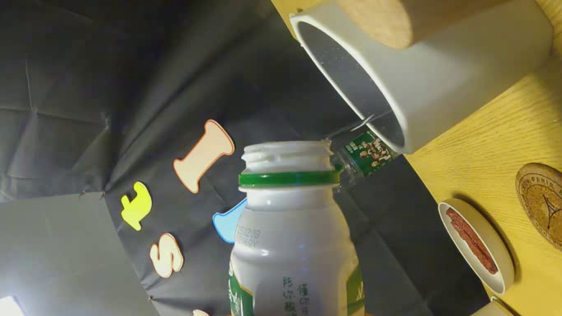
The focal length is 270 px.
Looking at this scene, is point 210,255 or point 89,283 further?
point 89,283

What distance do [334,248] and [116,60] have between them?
921 millimetres

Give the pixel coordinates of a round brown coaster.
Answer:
[555, 208]

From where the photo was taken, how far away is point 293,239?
8.5 cm

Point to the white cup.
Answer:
(428, 74)

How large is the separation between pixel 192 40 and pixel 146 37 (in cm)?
16.1

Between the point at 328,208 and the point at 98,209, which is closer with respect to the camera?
the point at 328,208

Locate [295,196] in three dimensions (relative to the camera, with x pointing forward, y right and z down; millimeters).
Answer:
(92, 5, 15)

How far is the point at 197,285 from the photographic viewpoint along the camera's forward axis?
953mm

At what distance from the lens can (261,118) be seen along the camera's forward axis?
900 mm

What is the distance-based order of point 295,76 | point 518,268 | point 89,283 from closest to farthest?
point 518,268
point 295,76
point 89,283

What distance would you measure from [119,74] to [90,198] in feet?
2.921

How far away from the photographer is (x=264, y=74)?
90.4cm

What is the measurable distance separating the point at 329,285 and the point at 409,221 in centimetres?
69.9

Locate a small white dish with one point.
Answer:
[476,245]

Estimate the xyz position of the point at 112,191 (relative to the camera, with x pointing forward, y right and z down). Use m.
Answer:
(1.186, -0.863, 0.149)

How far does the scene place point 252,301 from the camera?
0.270 feet

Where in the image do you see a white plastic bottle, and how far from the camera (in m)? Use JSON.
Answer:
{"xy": [296, 289], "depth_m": 0.080}

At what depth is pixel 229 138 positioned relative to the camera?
0.940 meters

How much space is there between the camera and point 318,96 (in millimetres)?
835

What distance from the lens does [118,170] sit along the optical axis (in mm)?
1122
